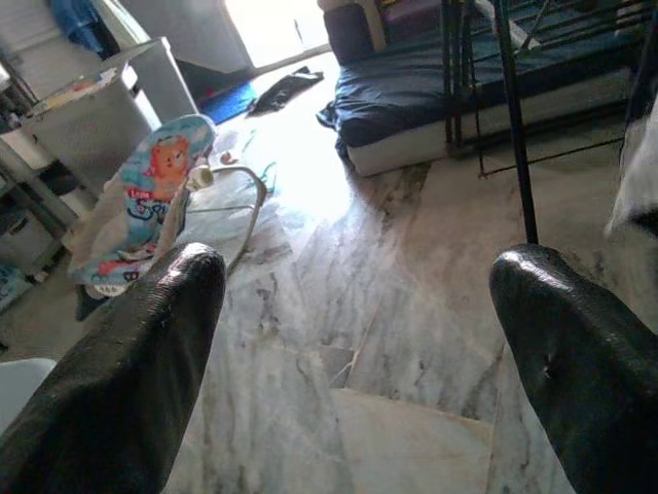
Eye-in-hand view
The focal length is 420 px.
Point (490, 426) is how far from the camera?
Around 0.715 metres

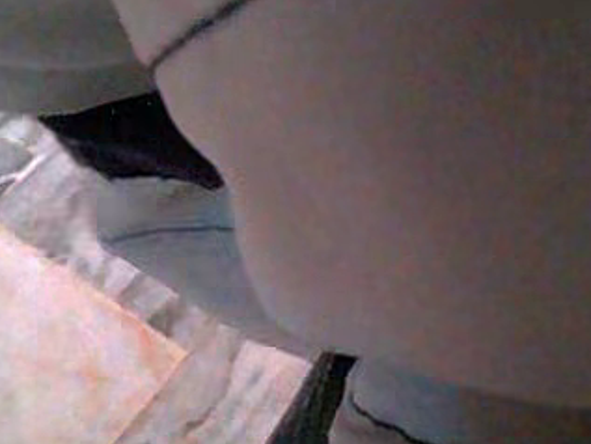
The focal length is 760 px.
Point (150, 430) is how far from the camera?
Around 0.711 metres

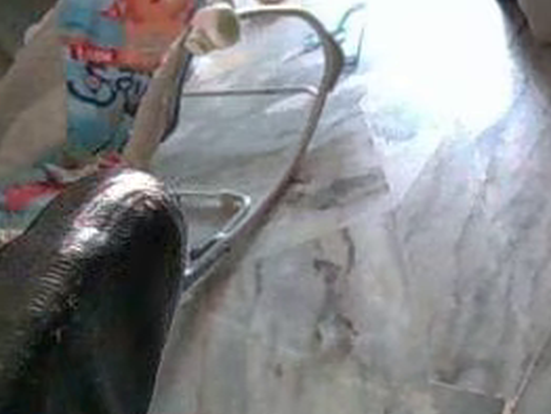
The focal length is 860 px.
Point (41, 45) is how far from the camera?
Around 1.460 metres

